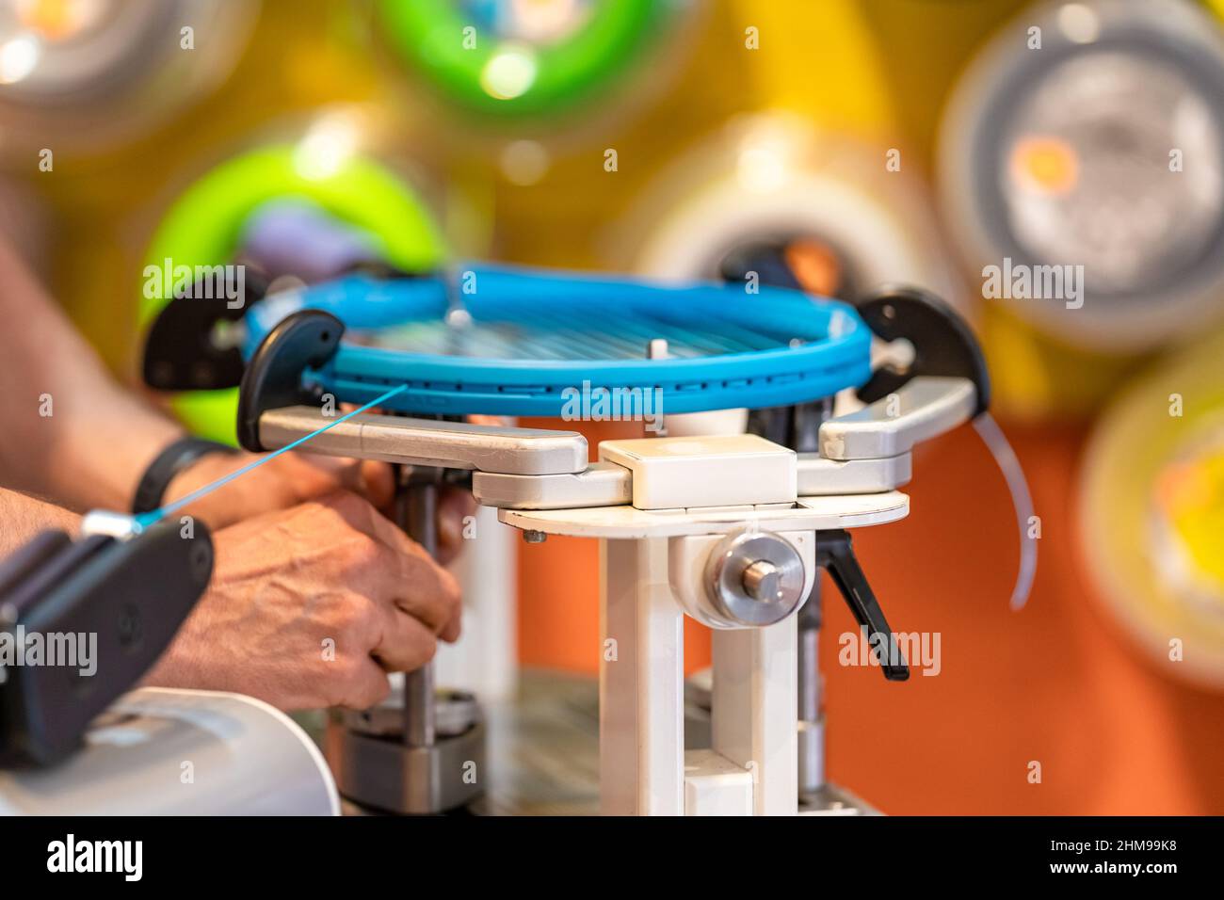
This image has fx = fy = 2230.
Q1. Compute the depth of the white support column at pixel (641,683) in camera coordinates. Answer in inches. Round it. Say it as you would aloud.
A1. thirty-three inches

